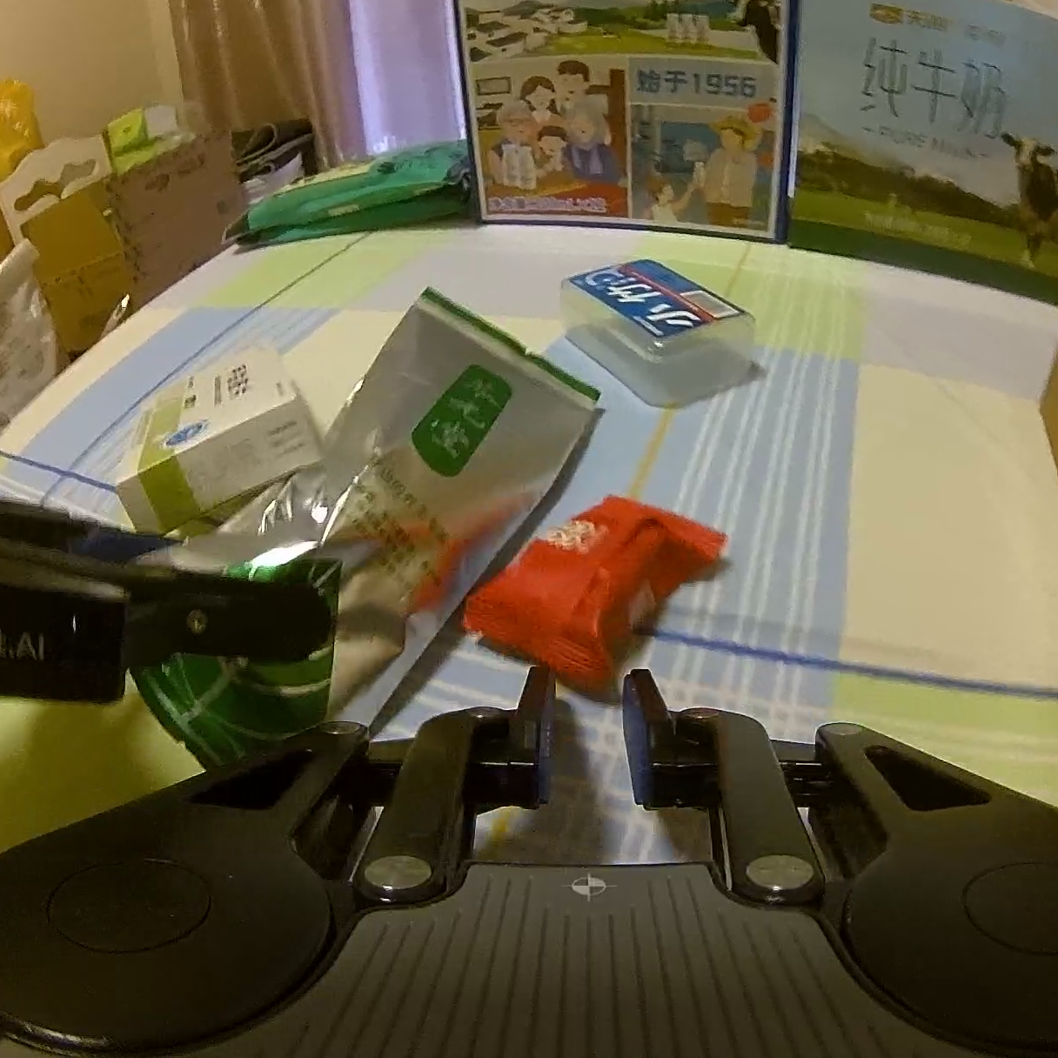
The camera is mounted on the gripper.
| the red candy wrapper width, estimated | 37 millimetres. |
| est. length of the red candy wrapper | 57 millimetres. |
| distance the big cardboard box at 137,231 to the red candy wrapper at 567,608 | 1105 millimetres. |
| closest between the red candy wrapper and the big cardboard box at 137,231 | The red candy wrapper. |
